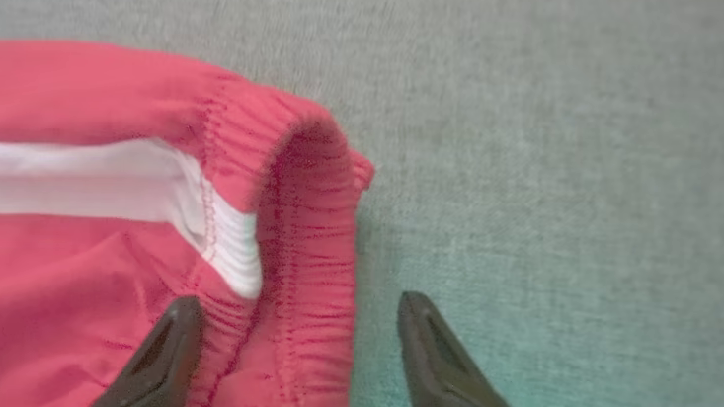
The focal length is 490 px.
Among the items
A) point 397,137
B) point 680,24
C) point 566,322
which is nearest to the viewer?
point 566,322

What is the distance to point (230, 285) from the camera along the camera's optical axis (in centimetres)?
10.5

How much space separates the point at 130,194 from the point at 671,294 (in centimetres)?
13.8

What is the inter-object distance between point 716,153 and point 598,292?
0.056 meters

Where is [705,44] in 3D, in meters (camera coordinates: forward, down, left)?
(0.167, -0.047, -0.103)

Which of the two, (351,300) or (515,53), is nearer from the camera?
(351,300)

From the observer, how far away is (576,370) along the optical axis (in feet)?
0.391

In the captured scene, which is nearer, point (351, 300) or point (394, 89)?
point (351, 300)

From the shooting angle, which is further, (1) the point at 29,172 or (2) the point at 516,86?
(2) the point at 516,86

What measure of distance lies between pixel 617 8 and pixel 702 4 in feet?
0.090

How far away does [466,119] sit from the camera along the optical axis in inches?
5.93

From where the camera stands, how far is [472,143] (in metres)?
0.147

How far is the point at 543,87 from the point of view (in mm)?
156

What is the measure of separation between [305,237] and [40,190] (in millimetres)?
75

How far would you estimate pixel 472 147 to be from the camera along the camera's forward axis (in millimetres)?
146

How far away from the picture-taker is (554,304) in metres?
0.126

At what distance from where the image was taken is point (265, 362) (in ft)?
0.358

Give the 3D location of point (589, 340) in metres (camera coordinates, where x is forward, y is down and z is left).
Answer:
(0.123, 0.033, -0.055)

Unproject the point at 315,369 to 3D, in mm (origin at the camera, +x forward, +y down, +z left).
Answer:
(107, 38, 10)

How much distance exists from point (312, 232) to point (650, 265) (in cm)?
8.6

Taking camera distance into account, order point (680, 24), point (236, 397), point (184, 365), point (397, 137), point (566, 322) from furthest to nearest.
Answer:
point (680, 24) > point (397, 137) > point (566, 322) > point (236, 397) > point (184, 365)

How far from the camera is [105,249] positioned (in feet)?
0.386
